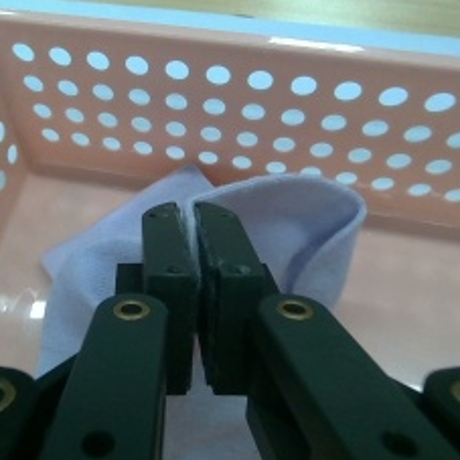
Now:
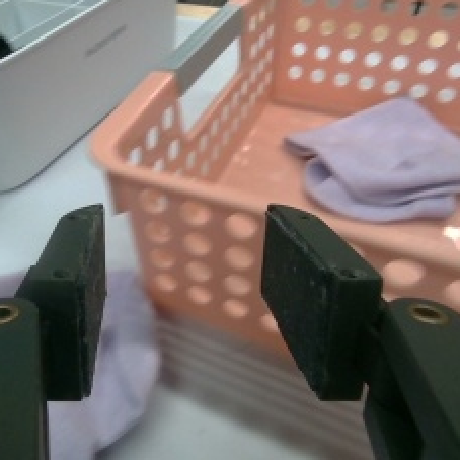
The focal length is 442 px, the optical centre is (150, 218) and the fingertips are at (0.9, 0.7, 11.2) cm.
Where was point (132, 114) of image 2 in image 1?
out of view
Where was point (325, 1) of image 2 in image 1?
[50, 57]
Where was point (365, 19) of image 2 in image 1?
[113, 80]
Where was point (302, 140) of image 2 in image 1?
[50, 263]
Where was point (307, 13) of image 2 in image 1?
[31, 70]
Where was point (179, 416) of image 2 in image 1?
out of view
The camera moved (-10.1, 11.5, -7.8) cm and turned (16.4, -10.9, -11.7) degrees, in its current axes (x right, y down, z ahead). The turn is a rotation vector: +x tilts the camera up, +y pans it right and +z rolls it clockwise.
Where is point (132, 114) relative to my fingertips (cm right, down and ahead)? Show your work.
In image 1: out of view, so can't triangulate
Depth ≈ 16.2 cm
Right of the camera = (x - centre x) × depth / focal length = (132 - 150) × 16.2 / 442 = -0.7 cm
Down from the camera = (y - centre y) × depth / focal length = (114 - 218) × 16.2 / 442 = -3.8 cm
Offset = (right, down, depth) - fingertips = (-0.7, -3.8, 16.2) - (0.9, 0.7, 11.2) = (-1.6, -4.5, 5.0) cm
Between the fingers? no
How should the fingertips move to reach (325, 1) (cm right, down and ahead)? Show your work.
In image 1: (50, 57)
Lens distortion: small
With the camera's turn undone = (50, 57) rotated by (-16.4, 10.9, 11.7) degrees = (159, 184)
Disparity in y = 184 - 1 = 183 px
Pixels from centre = 184 - 218 = -34 px
Depth = (focal length × move down - pixels from centre × move ahead) / disparity = (442 × 11.5 - (-34) × (-7.8)) / 183 = (5083 - 265.2) / 183 = 4817.8 / 183 = 26.3 cm
Right of the camera ≈ 10.5 cm
Down from the camera ≈ -13.1 cm
Offset = (right, down, depth) - fingertips = (10.5, -13.1, 26.3) - (0.9, 0.7, 11.2) = (9.6, -13.8, 15.1) cm
Between the fingers? no
